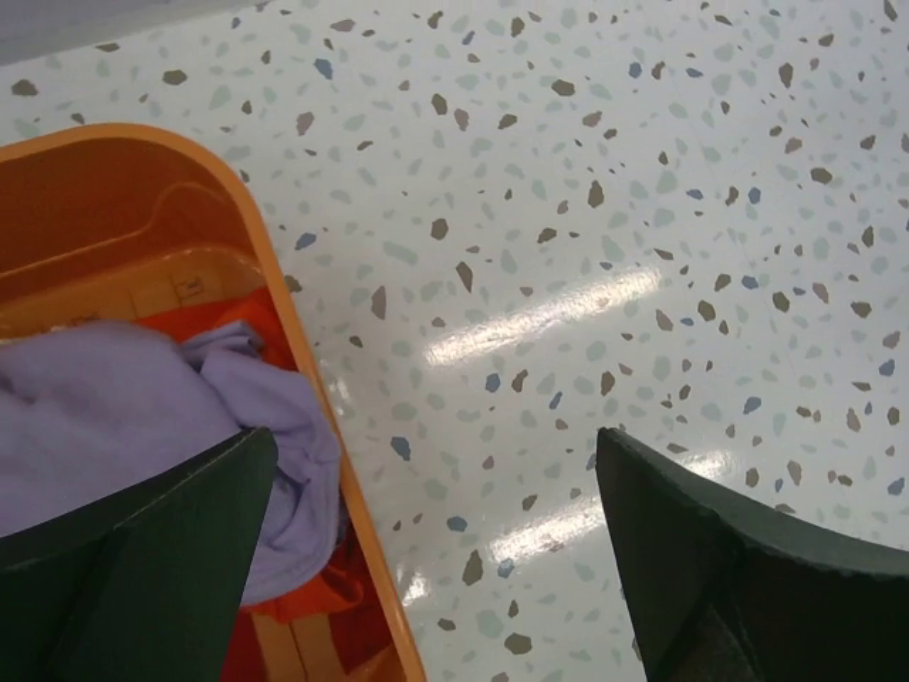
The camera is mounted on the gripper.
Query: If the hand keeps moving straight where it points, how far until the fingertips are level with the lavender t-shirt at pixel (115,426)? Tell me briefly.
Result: About 62 mm along the axis.
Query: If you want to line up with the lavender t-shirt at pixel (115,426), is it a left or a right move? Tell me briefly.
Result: Going by the photo, left.
